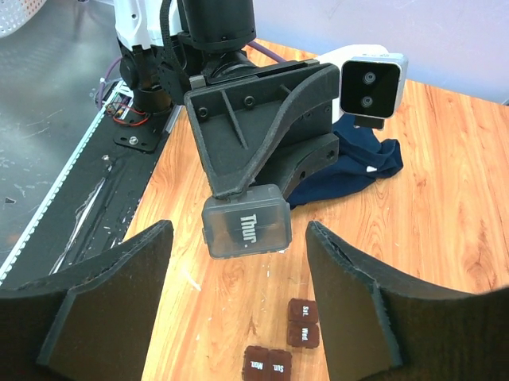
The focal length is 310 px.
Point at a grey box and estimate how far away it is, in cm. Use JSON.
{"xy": [250, 224], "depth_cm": 14.1}
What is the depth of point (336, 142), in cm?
22.9
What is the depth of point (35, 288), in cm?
7.0
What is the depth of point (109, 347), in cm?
8.4
